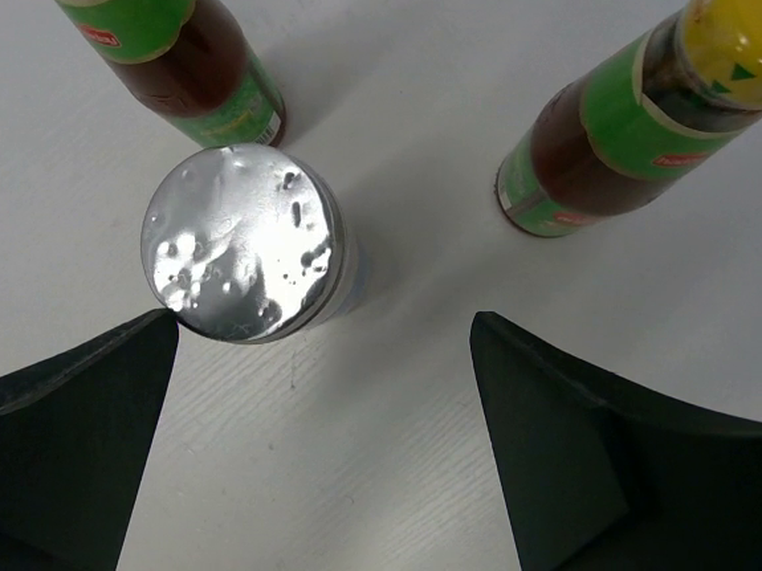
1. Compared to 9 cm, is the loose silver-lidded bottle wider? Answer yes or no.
no
